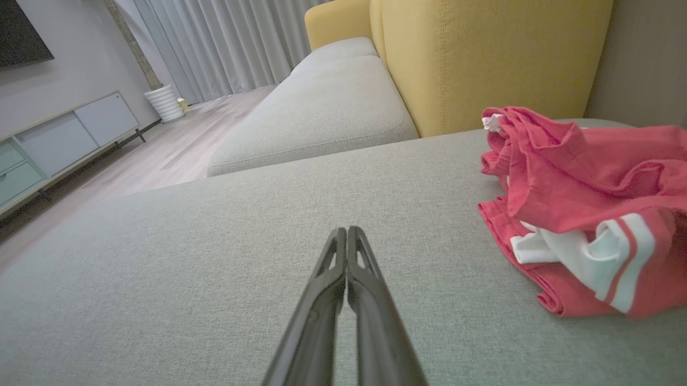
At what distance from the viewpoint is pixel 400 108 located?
690 mm

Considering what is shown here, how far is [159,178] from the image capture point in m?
1.670

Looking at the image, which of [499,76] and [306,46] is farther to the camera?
[306,46]

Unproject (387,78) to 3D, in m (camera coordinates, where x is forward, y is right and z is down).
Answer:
(0.960, 0.159, -0.498)

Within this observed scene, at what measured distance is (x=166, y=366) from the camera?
212 millimetres

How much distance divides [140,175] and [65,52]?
5.261ft

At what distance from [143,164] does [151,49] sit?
2254 millimetres

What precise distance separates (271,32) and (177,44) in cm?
126.5

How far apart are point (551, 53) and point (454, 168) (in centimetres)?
32.5

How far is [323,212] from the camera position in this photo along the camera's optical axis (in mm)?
310

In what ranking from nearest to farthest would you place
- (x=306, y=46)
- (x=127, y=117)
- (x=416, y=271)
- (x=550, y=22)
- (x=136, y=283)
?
(x=416, y=271), (x=136, y=283), (x=550, y=22), (x=127, y=117), (x=306, y=46)

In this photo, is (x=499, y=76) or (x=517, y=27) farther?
(x=499, y=76)

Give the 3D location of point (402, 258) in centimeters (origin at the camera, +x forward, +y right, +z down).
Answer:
(23.5, 5.2, 4.0)

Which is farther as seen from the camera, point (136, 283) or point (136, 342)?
point (136, 283)

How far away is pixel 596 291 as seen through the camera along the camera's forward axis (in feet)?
0.507

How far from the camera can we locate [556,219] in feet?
0.513

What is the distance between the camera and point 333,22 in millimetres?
2397

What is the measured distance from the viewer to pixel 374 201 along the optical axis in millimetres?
306

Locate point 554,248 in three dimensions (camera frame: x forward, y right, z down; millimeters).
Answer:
(175, 143, 23)

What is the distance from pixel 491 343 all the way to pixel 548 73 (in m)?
0.515

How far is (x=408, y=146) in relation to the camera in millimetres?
425

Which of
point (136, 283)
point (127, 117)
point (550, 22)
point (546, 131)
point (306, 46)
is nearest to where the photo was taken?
point (546, 131)

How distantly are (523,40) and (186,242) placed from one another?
603 millimetres
